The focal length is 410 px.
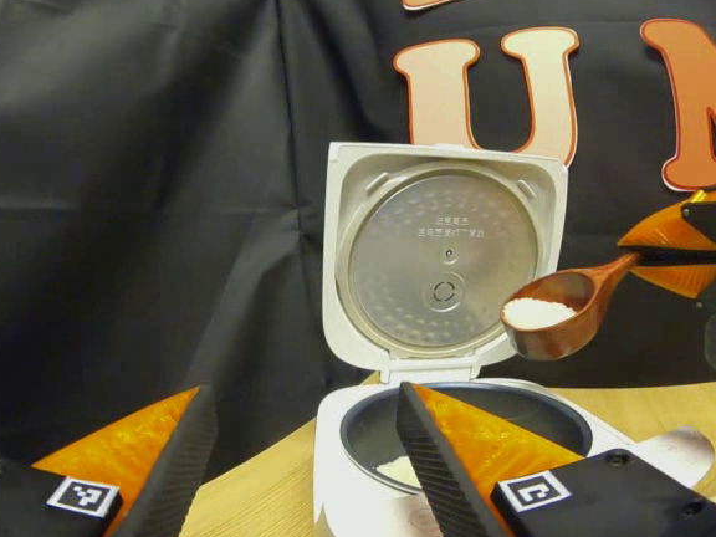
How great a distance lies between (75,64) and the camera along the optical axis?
1.379 ft

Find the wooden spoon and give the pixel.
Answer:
(553,316)

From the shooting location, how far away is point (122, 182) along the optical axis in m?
0.53

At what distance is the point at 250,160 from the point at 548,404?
70.1 centimetres

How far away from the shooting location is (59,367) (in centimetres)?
45.7

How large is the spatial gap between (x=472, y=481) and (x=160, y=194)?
0.65 meters

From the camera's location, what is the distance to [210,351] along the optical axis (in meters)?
0.67

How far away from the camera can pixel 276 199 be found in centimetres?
78.7

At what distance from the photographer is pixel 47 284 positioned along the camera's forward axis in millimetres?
440

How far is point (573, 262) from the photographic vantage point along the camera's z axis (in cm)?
57.2

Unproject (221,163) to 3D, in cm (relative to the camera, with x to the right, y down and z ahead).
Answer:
(-25.5, -22.4, 69.3)

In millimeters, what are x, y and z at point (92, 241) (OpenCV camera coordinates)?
(-393, -35, 497)

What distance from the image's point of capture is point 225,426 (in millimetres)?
675

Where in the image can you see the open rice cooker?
[393,522]

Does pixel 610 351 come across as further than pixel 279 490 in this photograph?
Yes

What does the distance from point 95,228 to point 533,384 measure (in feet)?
2.05

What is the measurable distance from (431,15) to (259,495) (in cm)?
89.6

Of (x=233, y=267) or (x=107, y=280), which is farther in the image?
(x=233, y=267)

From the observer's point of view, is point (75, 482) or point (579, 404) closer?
point (75, 482)
